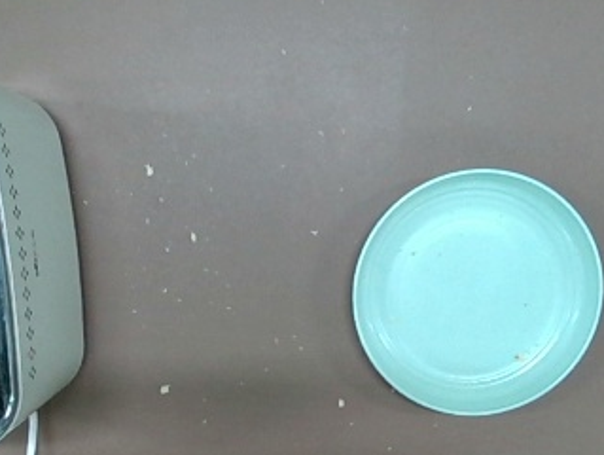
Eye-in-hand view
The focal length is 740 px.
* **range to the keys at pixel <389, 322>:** not in view
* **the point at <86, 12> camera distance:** 60 centimetres
